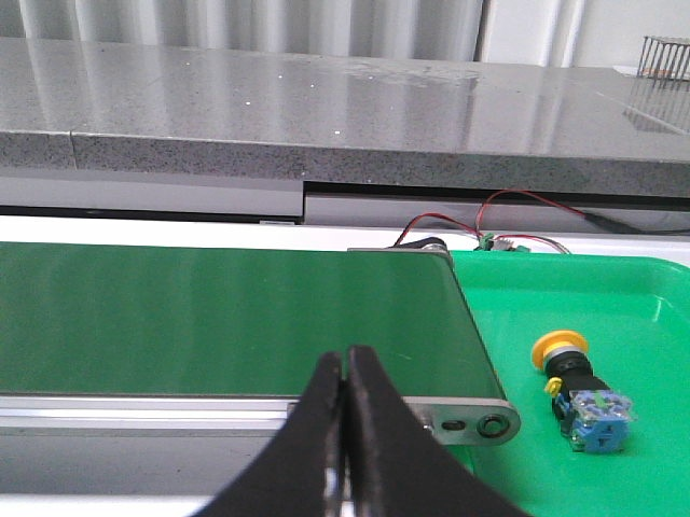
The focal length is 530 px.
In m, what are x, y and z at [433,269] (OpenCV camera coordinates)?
(0.058, 0.015, 0.358)

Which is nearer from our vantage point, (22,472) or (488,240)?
(22,472)

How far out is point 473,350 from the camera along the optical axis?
288 mm

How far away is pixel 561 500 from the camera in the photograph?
27.9 centimetres

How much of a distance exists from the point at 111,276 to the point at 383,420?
29.7 centimetres

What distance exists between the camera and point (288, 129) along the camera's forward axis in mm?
530

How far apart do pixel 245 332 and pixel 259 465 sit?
228 mm

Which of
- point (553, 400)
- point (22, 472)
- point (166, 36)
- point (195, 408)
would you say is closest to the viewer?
point (195, 408)

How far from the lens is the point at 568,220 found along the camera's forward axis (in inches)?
21.32

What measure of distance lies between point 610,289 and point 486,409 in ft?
0.83

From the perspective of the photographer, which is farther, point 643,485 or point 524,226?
point 524,226

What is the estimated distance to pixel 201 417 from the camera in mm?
254

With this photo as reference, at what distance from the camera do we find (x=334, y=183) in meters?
0.53

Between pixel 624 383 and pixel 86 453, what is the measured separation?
329 mm

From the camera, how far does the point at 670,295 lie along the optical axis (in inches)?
17.12

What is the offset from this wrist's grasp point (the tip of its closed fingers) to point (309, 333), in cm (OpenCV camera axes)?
(-2.3, 1.7, 17.9)

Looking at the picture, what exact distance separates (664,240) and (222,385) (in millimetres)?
476

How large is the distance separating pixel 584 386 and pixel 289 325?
0.18m

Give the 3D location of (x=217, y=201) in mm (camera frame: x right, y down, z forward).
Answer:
(-132, -46, 530)

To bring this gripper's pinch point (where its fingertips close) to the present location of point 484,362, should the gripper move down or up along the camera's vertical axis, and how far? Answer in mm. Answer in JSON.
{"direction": "down", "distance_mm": 29}

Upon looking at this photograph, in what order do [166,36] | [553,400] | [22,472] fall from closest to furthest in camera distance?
[22,472]
[553,400]
[166,36]

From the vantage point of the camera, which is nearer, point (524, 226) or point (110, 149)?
point (110, 149)

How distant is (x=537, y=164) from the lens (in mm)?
498

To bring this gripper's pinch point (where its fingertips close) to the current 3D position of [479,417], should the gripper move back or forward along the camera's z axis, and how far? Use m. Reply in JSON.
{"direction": "forward", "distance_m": 0.136}

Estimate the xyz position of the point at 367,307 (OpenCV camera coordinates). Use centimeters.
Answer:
(1.1, 3.7, 31.9)

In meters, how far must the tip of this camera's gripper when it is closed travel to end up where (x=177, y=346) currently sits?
0.19

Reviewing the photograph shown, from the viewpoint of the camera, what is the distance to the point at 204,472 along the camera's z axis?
0.917 feet
